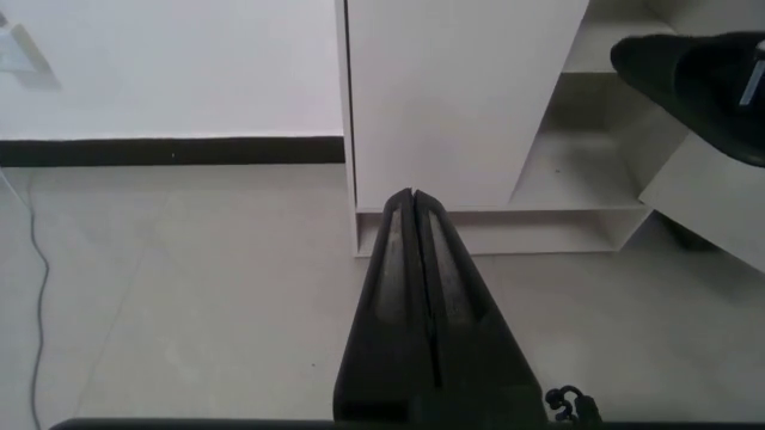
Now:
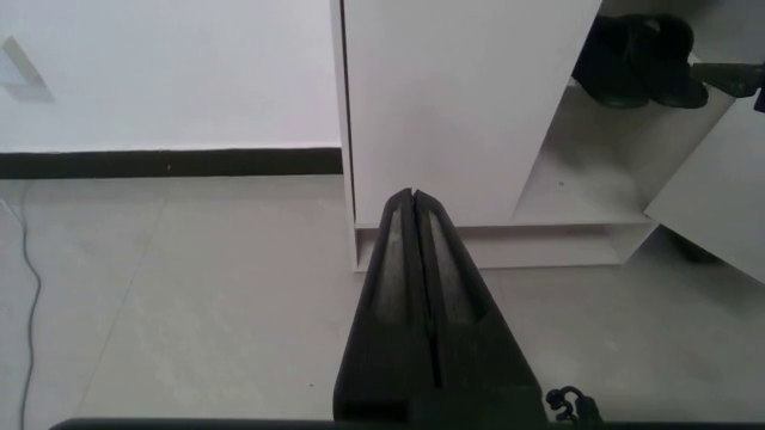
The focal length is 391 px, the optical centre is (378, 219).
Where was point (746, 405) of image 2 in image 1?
[734, 385]
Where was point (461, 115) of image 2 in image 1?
[459, 99]
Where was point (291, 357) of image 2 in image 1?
[293, 339]
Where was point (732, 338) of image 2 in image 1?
[722, 322]
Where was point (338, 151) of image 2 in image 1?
[341, 140]
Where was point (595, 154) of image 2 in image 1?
[591, 143]
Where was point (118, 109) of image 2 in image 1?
[124, 97]
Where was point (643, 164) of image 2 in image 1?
[637, 151]
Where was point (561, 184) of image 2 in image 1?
[557, 171]
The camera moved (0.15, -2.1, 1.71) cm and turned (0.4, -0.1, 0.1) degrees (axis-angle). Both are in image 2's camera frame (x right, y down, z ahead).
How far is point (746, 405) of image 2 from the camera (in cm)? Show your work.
Match in image 1: (734, 385)
Lens distortion: too large to triangulate
Estimated depth ≈ 63.0 cm
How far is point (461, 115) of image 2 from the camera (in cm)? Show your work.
Match in image 1: (459, 99)
Lens distortion: small
Without the rotation = (459, 99) rotated by (-0.4, 0.1, -0.1) degrees = (459, 102)
Parallax in y = 102 - 115 = -13 px
Pixels from centre = 102 - 219 = -117 px
Depth = (focal length · move down - pixels from centre · move ahead) / parallax = (391 · (-2.1) - (-117) · 1.71) / (-13) = (-821.1 - (-200.07)) / (-13) = -621.03 / (-13) = 47.8 cm
